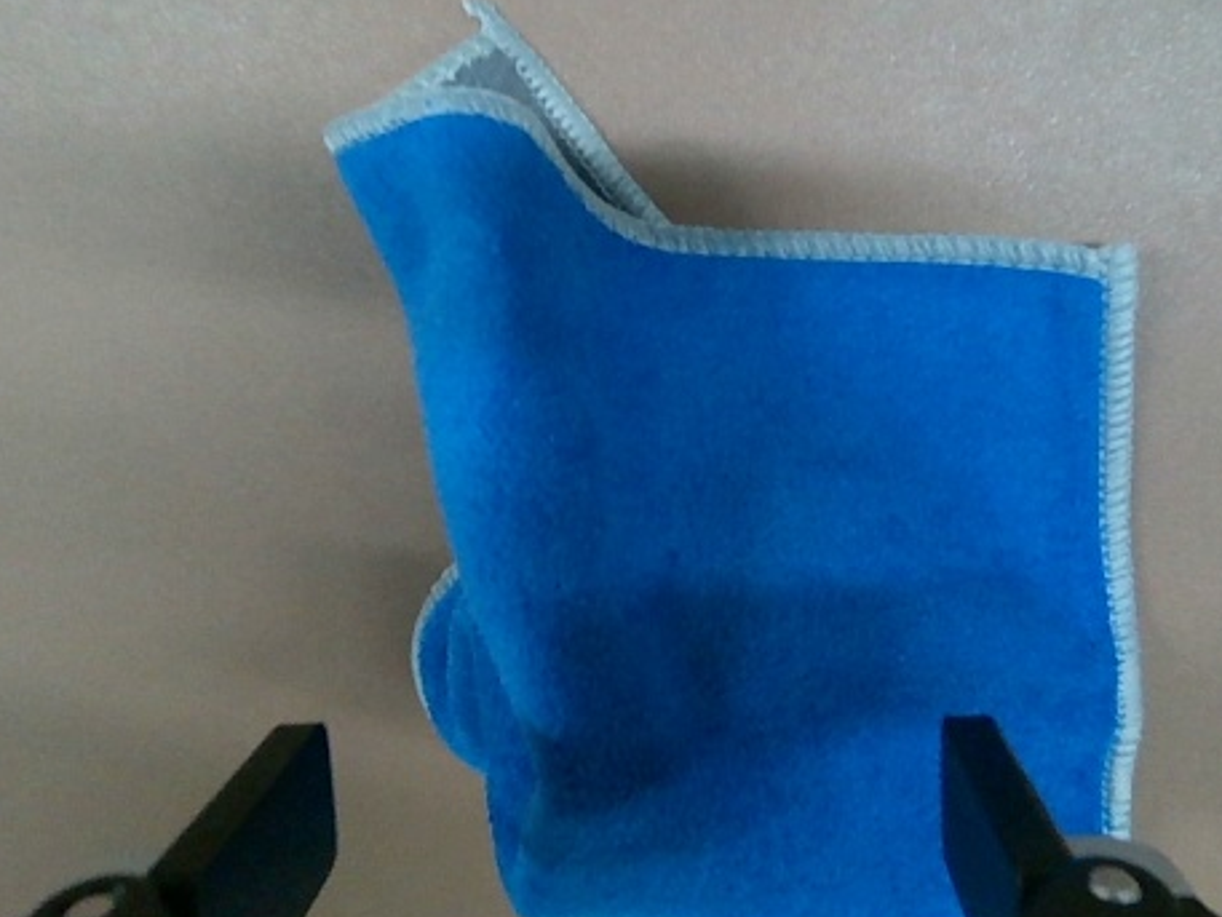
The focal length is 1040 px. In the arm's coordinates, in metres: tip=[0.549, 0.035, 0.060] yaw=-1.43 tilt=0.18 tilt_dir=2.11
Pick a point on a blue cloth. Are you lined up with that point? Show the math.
Blue cloth: at (784, 487)
Going straight down, the gripper lands at: (675, 649)
Offset right in the picture: about 0.018 m
Offset up in the picture: about 0.025 m
Picture right, in the arm's axes = (cos(yaw), sin(yaw)) = (cos(-1.43), sin(-1.43)) = (0.140, -0.990)
Picture up, in the arm's axes = (-sin(yaw), cos(yaw)) = (0.990, 0.140)
Move = offset right * picture right + offset up * picture up = 0.018 * (0.140, -0.990) + 0.025 * (0.990, 0.140) = (0.027, -0.014) m
Target = tip + move = (0.549, 0.035) + (0.027, -0.014) = (0.576, 0.021) m
Length of the move = sqrt(0.027^2 + (-0.014)^2) = 0.030 m
Lined up (within 0.02 m)? 0.030 >= 0.02, so no
